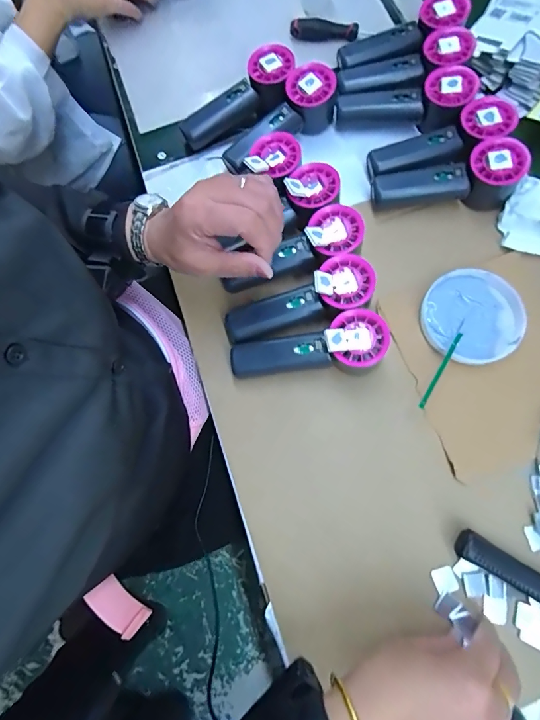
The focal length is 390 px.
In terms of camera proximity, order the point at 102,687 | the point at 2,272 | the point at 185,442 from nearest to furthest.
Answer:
the point at 2,272 → the point at 185,442 → the point at 102,687

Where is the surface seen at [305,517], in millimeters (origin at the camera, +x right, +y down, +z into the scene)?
(48, 215, 533)

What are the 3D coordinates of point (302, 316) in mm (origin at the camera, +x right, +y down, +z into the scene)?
(34, -45, 407)

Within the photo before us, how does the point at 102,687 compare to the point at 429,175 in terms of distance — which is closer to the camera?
the point at 429,175

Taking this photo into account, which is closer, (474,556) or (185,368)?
(474,556)

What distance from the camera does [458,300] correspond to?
42.2cm

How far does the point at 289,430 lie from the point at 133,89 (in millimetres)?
524

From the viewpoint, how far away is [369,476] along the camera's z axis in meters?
0.485

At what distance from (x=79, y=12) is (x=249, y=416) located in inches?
23.11

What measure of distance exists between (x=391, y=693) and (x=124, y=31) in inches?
32.03

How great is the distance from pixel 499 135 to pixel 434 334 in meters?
0.226

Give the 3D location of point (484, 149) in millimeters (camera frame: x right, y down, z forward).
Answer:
(231, -226, 420)

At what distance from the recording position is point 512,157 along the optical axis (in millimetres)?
410

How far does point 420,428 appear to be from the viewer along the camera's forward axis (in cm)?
41.2

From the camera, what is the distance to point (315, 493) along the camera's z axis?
532mm

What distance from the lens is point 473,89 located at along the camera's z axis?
1.431 ft

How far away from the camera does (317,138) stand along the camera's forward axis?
0.502 metres

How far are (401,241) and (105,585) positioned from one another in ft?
1.594

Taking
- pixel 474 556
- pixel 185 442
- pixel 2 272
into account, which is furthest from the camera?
pixel 185 442

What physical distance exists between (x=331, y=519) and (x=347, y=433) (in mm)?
115

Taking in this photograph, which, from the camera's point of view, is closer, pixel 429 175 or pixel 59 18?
pixel 429 175

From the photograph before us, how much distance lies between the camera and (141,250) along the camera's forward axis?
37.0 cm

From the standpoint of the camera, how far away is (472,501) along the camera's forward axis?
14.70 inches
